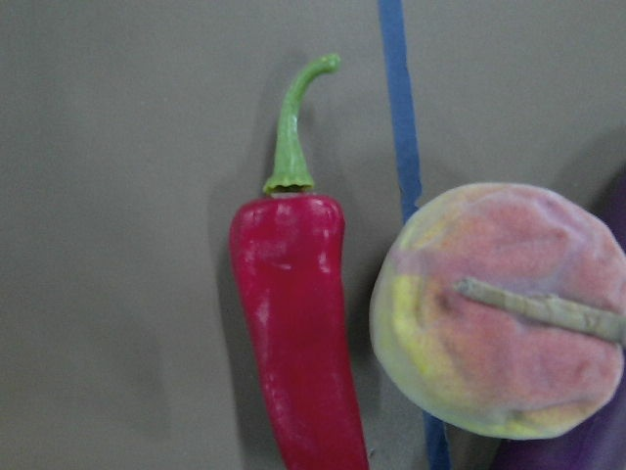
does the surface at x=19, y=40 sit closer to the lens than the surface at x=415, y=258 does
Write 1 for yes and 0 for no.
0
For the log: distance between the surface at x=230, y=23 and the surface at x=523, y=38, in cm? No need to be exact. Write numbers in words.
twelve centimetres
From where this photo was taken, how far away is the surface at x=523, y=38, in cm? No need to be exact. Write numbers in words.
nineteen centimetres
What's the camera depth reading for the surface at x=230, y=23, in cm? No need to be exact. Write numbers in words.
seventeen centimetres
